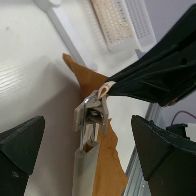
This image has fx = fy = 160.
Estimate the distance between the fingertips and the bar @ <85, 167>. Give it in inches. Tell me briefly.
approx 1.8 inches
